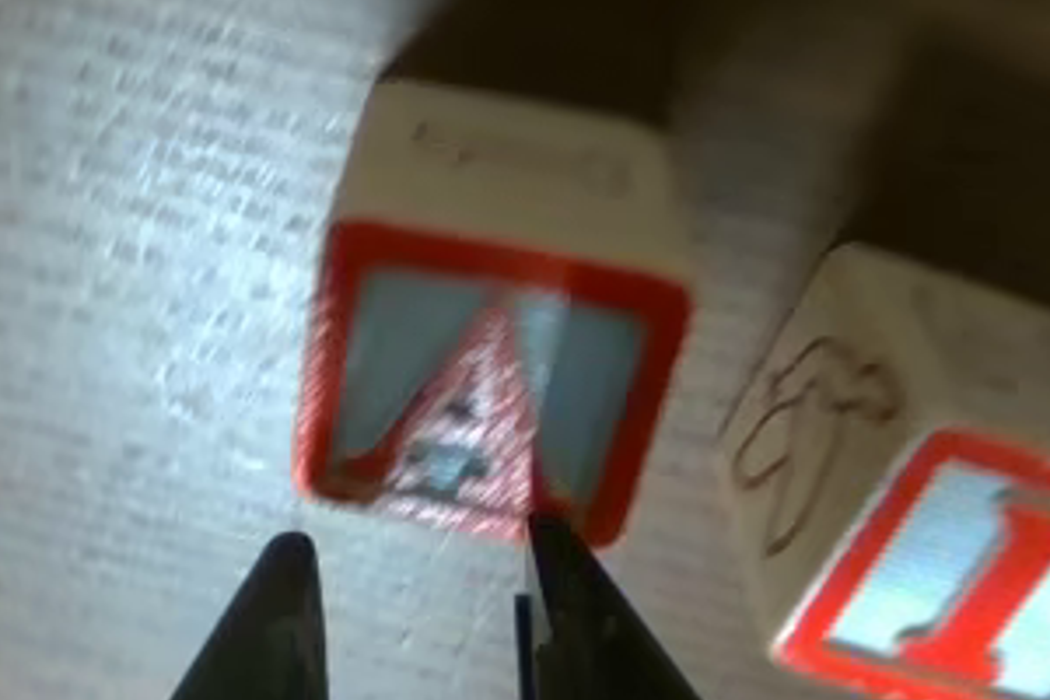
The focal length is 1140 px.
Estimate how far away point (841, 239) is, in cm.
11.6
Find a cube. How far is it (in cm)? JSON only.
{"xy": [498, 316], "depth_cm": 9.0}
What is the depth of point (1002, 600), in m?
0.097
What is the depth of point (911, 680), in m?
0.102
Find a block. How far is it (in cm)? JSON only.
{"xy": [988, 537], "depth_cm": 9.4}
